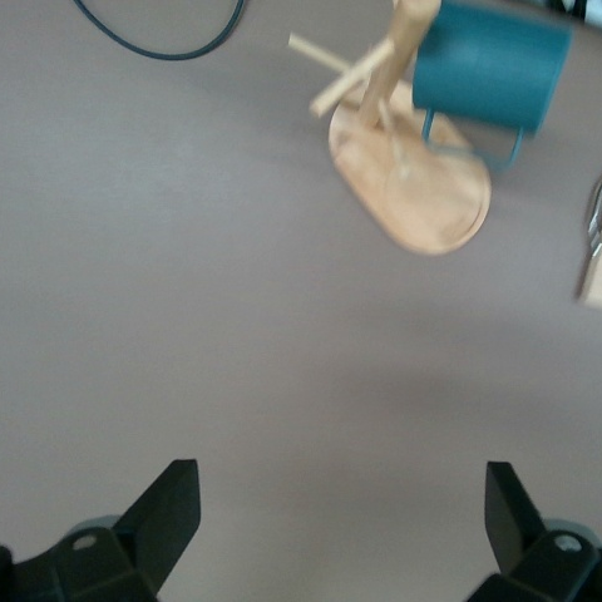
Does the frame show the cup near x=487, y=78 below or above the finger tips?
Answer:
above
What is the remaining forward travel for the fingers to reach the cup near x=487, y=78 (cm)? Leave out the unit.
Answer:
18.6
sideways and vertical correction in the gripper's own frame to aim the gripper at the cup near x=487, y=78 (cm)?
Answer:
right: 8.8, up: 20.3
